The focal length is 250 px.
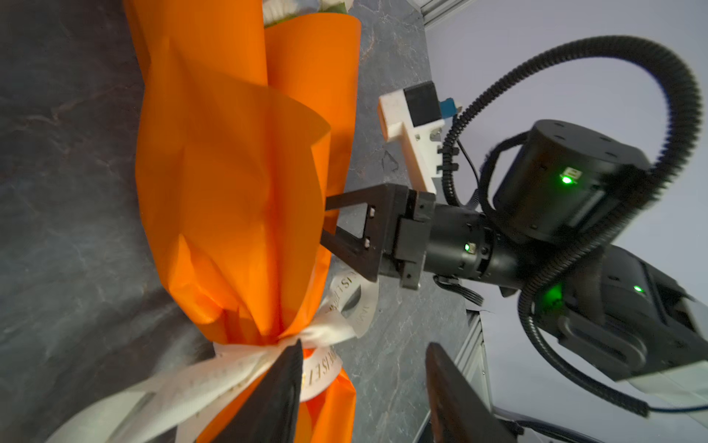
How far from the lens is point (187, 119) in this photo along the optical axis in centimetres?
13.0

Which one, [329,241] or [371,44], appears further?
[371,44]

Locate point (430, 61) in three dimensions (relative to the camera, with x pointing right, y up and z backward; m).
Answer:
(0.177, 0.360, -0.614)

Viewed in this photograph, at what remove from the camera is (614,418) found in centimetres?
55.6

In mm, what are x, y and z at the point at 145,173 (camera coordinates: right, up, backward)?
(-120, 23, -140)

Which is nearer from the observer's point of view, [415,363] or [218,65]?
[218,65]

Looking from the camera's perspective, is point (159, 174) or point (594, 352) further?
point (594, 352)

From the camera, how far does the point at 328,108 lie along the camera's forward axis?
0.638 feet

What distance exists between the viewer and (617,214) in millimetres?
146

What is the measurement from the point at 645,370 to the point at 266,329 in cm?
23.4

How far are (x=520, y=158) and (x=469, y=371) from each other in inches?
23.20

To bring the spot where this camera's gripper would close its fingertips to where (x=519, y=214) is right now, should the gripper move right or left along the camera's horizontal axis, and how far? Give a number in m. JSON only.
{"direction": "right", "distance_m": 0.111}

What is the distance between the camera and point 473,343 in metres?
0.632

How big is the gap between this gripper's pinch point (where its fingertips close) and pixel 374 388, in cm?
28.7

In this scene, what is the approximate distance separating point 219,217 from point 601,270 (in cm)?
24.9

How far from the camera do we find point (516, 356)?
0.657 meters

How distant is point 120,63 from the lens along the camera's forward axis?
0.165 meters

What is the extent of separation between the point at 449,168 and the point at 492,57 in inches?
19.16

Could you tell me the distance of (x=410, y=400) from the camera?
393mm

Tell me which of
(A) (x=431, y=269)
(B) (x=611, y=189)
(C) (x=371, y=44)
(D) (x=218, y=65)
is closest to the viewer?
(D) (x=218, y=65)

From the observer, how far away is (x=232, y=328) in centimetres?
16.4

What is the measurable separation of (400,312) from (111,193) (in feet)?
1.171

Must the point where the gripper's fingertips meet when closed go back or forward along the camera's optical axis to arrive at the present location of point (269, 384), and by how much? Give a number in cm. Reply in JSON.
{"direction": "back", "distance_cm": 2.2}

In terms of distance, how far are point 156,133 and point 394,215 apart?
0.142 metres

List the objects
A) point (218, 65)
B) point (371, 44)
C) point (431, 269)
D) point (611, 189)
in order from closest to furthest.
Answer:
point (218, 65) < point (611, 189) < point (431, 269) < point (371, 44)

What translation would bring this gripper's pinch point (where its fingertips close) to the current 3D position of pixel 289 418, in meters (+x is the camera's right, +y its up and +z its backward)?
(-0.022, -0.010, 0.013)

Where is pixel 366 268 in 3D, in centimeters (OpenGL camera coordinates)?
(0.6, -3.3, -17.5)
